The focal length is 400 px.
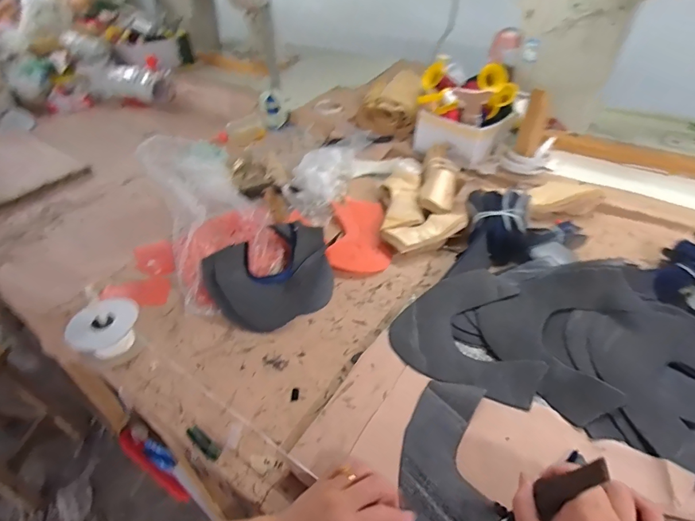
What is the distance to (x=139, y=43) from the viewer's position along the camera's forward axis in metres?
1.309

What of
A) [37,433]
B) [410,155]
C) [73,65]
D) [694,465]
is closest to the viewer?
[694,465]

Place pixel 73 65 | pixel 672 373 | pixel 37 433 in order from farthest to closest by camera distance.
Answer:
pixel 73 65 > pixel 37 433 > pixel 672 373

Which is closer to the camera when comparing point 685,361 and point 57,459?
point 685,361

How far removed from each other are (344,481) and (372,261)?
15.19 inches

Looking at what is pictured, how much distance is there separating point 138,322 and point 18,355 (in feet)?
4.475

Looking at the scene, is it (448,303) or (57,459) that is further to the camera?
(57,459)

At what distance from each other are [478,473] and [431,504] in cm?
6.2

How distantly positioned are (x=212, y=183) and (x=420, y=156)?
47.5 centimetres

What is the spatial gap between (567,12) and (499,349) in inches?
30.74

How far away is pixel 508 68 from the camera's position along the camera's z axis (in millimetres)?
982

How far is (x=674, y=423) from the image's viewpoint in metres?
0.452

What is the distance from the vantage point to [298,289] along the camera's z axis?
0.627m

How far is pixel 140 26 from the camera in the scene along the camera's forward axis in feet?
4.398

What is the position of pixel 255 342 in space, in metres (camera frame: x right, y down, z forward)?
(-0.134, 0.120, 0.585)

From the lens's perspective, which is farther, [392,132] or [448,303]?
[392,132]

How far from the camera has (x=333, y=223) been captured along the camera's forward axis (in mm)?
767

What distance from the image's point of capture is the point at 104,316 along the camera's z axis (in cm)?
55.8

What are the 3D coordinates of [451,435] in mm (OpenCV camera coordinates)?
(119, 199, 459)

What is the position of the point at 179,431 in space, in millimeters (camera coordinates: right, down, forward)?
(-210, 213, 501)

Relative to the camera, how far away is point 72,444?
1.177 m

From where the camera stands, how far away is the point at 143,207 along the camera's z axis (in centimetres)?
88.4

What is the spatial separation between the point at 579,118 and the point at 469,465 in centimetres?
86.2
